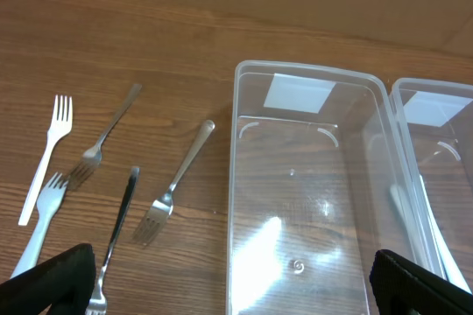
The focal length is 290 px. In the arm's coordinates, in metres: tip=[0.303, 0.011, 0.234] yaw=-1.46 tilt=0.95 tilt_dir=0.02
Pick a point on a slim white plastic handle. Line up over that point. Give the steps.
Slim white plastic handle: at (42, 169)
Going straight down, the gripper lands at: (203, 292)
Error right in the picture ≈ -0.205 m
Error up in the picture ≈ 0.134 m
Picture right, in the arm's axes = (cos(yaw), sin(yaw)) = (cos(-1.46), sin(-1.46)) = (0.111, -0.994)
Picture up, in the arm's axes = (-sin(yaw), cos(yaw)) = (0.994, 0.111)
Move = error right * picture right + error up * picture up = -0.205 * (0.111, -0.994) + 0.134 * (0.994, 0.111) = (0.110, 0.219) m
Target = tip + move = (0.303, 0.011) + (0.110, 0.219) = (0.413, 0.230) m
Length of the move = sqrt(0.110^2 + 0.219^2) = 0.245 m
Lined up already (within 0.02 m)? 0.245 >= 0.02, so no
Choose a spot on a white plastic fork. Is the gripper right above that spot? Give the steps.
White plastic fork: at (61, 122)
Going straight down, the gripper lands at: (203, 292)
Error right in the picture ≈ -0.202 m
Error up in the picture ≈ 0.204 m
Picture right, in the arm's axes = (cos(yaw), sin(yaw)) = (cos(-1.46), sin(-1.46)) = (0.111, -0.994)
Picture up, in the arm's axes = (-sin(yaw), cos(yaw)) = (0.994, 0.111)
Move = error right * picture right + error up * picture up = -0.202 * (0.111, -0.994) + 0.204 * (0.994, 0.111) = (0.180, 0.223) m
Target = tip + move = (0.303, 0.011) + (0.180, 0.223) = (0.483, 0.234) m
Length of the move = sqrt(0.180^2 + 0.223^2) = 0.287 m
Lined up (within 0.02 m)? 0.287 >= 0.02, so no
